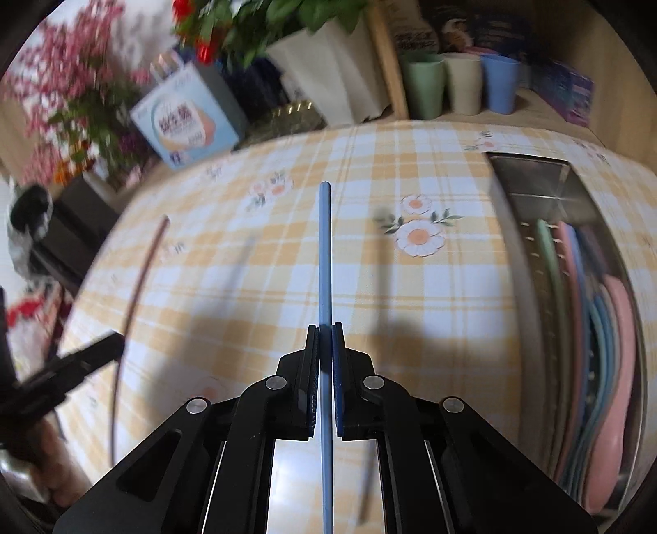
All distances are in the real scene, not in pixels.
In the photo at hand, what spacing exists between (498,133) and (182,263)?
0.432 metres

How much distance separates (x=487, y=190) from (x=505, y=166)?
34 mm

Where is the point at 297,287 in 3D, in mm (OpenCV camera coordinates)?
(-21, 11, 201)

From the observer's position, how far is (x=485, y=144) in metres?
0.226

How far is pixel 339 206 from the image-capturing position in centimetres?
23.6

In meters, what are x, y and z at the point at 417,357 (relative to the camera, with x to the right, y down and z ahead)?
(0.058, 0.052, 0.143)

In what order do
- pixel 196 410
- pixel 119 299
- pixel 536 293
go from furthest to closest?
pixel 119 299 → pixel 536 293 → pixel 196 410

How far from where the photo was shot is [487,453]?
4.6 centimetres

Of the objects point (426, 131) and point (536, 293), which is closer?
point (536, 293)

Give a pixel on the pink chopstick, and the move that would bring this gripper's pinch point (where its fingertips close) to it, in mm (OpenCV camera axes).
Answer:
[140,279], offset (-266, -28, 167)

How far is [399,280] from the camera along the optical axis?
176 mm

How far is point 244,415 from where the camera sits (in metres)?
0.061

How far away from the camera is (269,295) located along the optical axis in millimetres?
206

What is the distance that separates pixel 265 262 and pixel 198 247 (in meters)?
0.114

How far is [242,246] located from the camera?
251mm

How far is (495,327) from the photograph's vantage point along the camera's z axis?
0.134 metres

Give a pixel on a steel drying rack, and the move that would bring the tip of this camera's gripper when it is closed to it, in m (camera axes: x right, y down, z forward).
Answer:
(530, 177), offset (0.182, -0.122, 0.028)

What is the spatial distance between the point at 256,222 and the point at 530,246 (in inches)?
10.36

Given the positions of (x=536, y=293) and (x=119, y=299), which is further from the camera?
(x=119, y=299)
